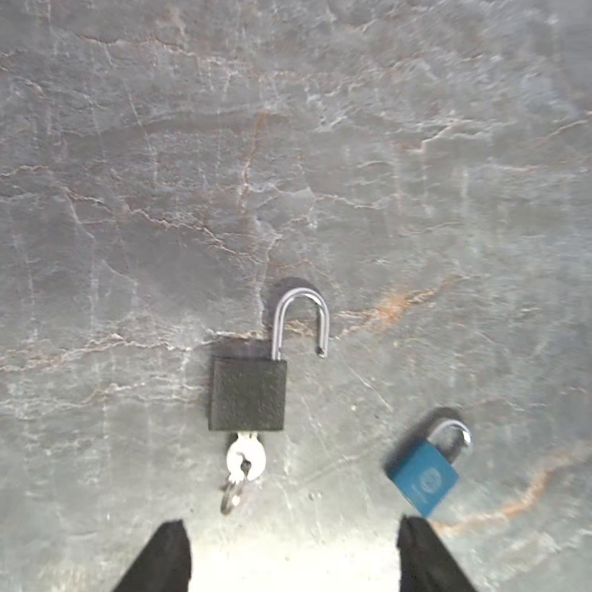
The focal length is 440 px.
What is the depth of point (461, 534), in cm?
21.1
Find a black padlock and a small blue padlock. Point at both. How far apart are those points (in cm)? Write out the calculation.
Black padlock: pixel (249, 382), depth: about 18.3 cm
Small blue padlock: pixel (426, 477), depth: about 19.7 cm
Difference across the image: about 8.9 cm
Depth difference = 19.7 - 18.3 = 1.4 cm
Distance = sqrt(difference across the image^2 + depth difference^2) = sqrt(8.9^2 + 1.4^2) = 9.0 cm
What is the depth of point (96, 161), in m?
0.184
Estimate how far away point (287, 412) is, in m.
0.197
